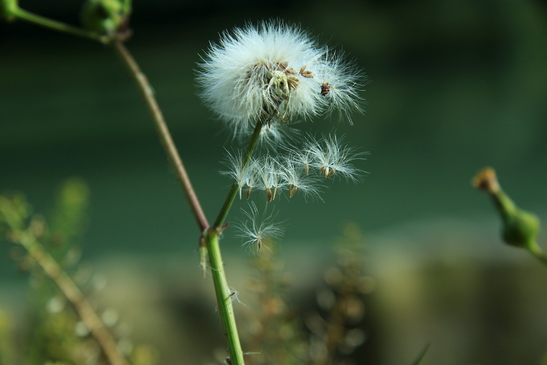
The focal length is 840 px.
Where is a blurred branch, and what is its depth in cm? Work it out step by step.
Location: (55, 25)
Edges: (11, 12), (108, 40)
Span in the image = √((108 - 11)² + (40 - 12)²) = 101 px
True span ≈ 1.8 cm
Distance = focal length × true span / span in the image = 840 × 1.8 / 101 = 15.0 cm
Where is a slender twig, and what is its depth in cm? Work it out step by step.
Location: (163, 134)
Edges: (118, 41), (205, 229)
Span in the image = √((205 - 118)² + (229 - 41)²) = 207 px
True span ≈ 3.5 cm
Distance = focal length × true span / span in the image = 840 × 3.5 / 207 = 14.2 cm
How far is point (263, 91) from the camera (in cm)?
15.4
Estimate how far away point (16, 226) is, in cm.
20.4
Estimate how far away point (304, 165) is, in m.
0.15
